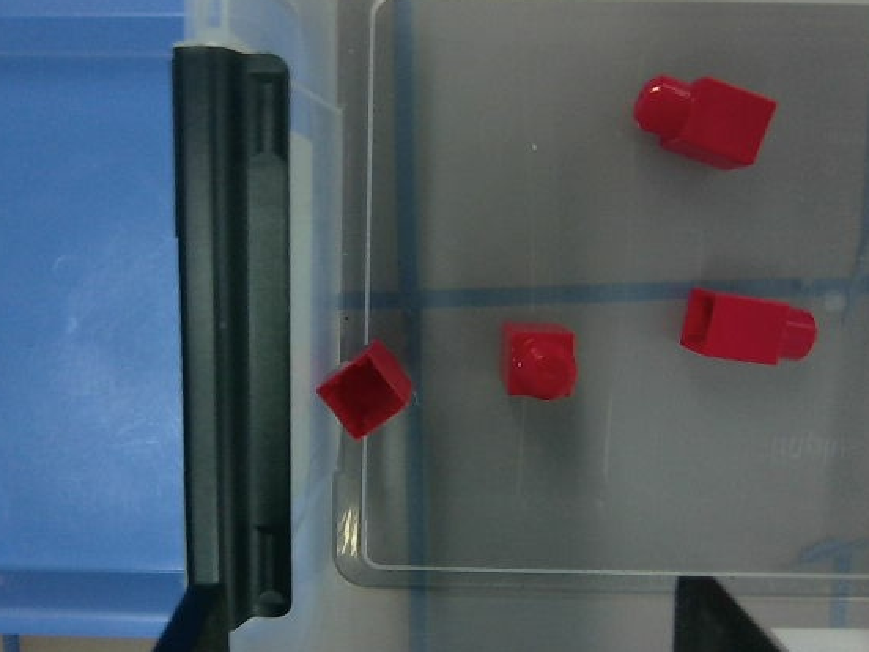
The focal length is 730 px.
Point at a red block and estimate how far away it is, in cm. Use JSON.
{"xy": [712, 122], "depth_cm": 33.7}
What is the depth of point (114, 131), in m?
0.38
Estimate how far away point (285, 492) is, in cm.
23.3
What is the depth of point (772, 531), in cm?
40.0
